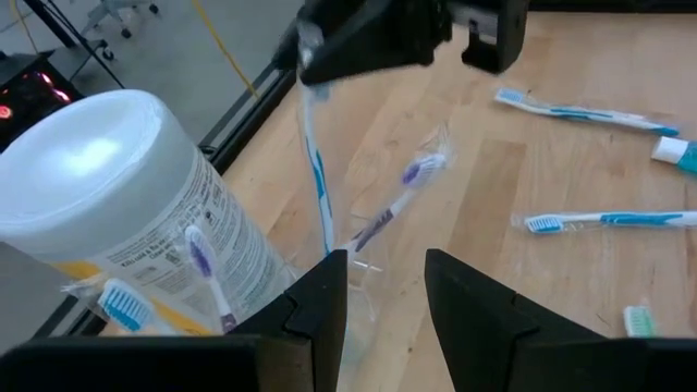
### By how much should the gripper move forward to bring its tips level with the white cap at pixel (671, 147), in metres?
0.24

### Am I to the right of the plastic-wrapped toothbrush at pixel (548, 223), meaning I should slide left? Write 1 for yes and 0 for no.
0

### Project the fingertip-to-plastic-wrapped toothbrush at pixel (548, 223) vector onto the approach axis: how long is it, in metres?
0.20

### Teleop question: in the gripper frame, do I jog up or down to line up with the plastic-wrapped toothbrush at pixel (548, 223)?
down

